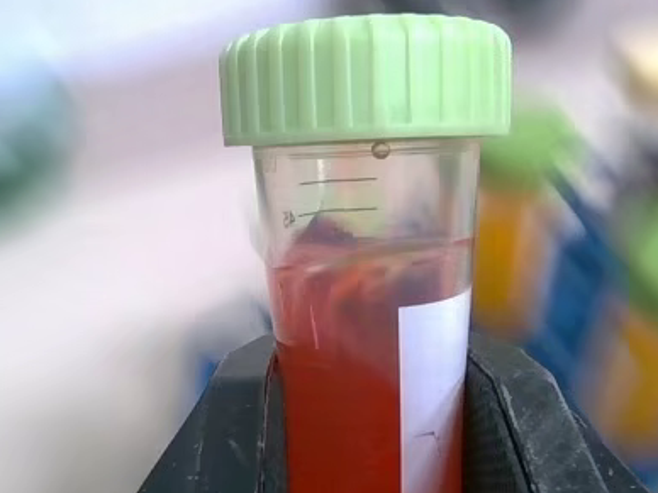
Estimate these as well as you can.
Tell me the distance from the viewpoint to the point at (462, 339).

8.2cm

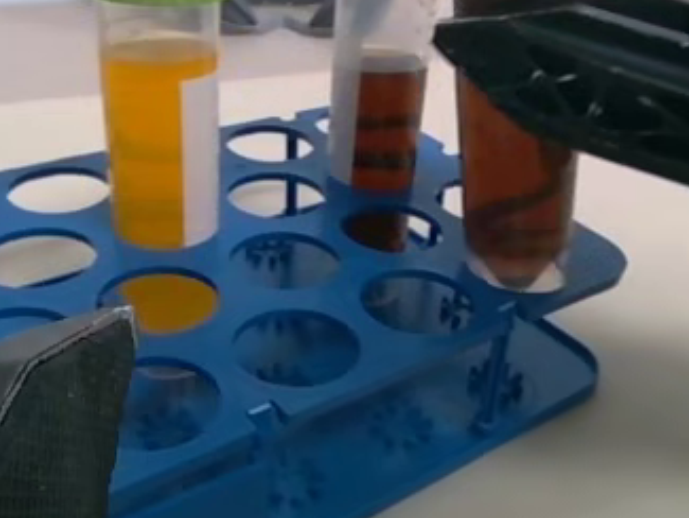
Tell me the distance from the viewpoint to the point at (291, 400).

17.2cm

